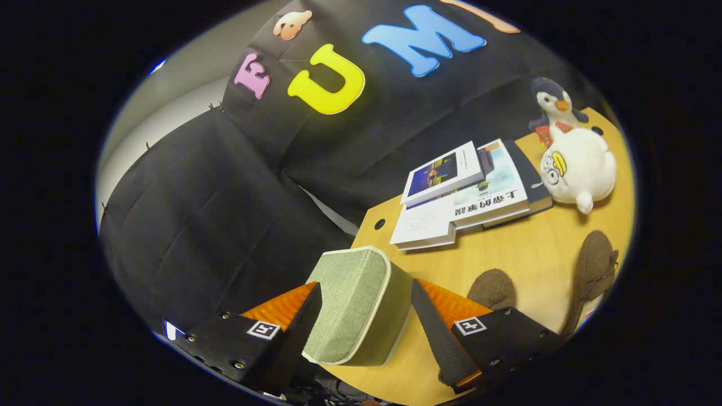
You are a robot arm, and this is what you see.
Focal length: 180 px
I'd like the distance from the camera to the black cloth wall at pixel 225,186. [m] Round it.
The camera is 0.82 m from the black cloth wall at pixel 225,186.
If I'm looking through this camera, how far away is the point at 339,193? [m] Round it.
Somewhere near 1.01 m.
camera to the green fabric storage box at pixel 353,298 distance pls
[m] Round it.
Roughly 0.26 m.
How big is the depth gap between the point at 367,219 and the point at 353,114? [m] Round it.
Close to 0.21 m.
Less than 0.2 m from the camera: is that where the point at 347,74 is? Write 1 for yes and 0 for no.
0
